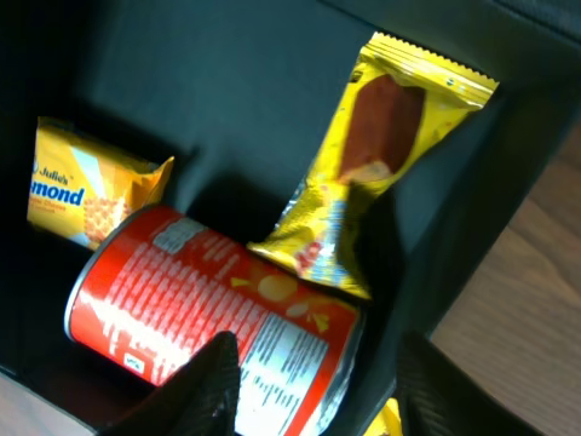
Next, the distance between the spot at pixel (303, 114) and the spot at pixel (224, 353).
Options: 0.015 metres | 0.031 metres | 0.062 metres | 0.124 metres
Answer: 0.124 metres
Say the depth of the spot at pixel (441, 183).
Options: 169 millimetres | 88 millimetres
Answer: 169 millimetres
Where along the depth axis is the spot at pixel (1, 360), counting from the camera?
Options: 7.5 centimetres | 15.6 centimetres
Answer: 15.6 centimetres
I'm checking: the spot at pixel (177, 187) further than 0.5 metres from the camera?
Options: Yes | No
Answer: No
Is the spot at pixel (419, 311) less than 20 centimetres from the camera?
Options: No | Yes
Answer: Yes
